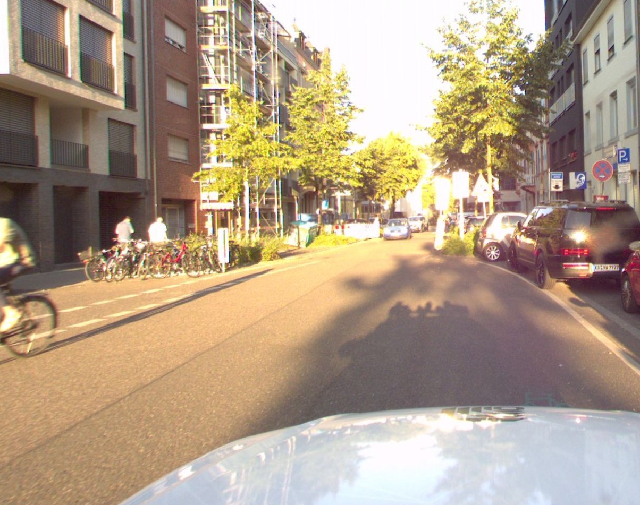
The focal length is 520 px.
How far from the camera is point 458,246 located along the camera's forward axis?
19116mm

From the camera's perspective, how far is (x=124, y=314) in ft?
33.7

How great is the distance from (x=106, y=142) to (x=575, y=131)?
2171cm

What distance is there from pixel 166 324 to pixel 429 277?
5654mm

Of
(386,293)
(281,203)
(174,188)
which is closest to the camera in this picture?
(386,293)

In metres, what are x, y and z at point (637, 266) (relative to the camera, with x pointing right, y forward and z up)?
(4.42, 6.41, -0.25)

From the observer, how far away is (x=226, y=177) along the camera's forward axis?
821 inches

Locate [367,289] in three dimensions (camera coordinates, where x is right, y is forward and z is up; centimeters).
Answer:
(104, 1075, -74)

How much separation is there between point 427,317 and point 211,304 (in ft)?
15.2

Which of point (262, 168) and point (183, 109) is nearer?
point (262, 168)

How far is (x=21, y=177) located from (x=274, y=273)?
29.1 ft

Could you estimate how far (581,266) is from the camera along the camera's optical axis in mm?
8374

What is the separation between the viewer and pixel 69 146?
2215cm

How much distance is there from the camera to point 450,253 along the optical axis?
19.1 metres

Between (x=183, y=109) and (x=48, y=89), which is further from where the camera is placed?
(x=183, y=109)

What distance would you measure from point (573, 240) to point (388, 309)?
351 centimetres

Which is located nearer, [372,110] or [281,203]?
[372,110]

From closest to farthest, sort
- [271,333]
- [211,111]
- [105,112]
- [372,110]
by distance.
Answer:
[271,333]
[105,112]
[372,110]
[211,111]

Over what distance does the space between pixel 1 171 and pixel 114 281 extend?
4.99 meters

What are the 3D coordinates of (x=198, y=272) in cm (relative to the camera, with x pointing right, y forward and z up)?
(-303, 1580, -50)

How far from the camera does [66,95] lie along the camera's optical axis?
19762mm

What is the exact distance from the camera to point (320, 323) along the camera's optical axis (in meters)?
7.71

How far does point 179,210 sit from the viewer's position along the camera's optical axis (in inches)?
1162
